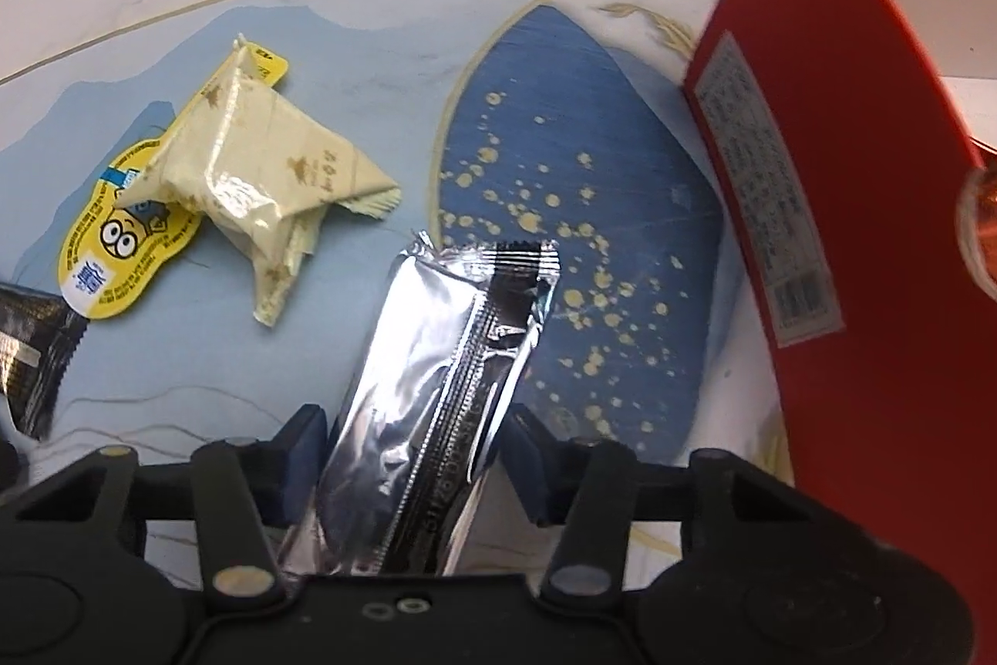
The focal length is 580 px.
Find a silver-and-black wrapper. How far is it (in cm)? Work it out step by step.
Location: (463, 315)
Endpoints: (354, 380), (495, 435)
Apparent size = √((495 - 354)² + (435 - 380)²) = 151 px
Real size ≈ 3.6 cm
Depth = focal length · real size / apparent size = 580 · 3.6 / 151 = 13.8 cm
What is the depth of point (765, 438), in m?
0.161
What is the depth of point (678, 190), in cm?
18.7
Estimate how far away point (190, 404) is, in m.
0.181
